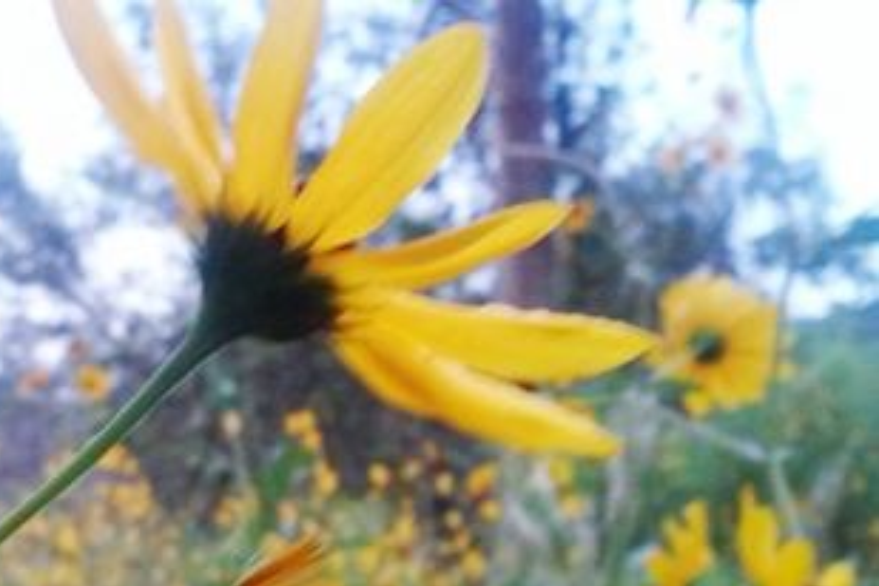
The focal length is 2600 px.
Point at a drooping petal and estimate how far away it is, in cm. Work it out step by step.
Location: (510, 337)
Edge pixels: (345, 302), (650, 348)
Size in the image = sqrt((650 - 345)^2 + (348 - 302)^2) = 308 px
Real size ≈ 3.3 cm
Distance = focal length * real size / size in the image = 2600 * 3.3 / 308 = 27.9 cm
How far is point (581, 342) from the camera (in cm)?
27.9
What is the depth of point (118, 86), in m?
0.273
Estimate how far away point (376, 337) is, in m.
0.285
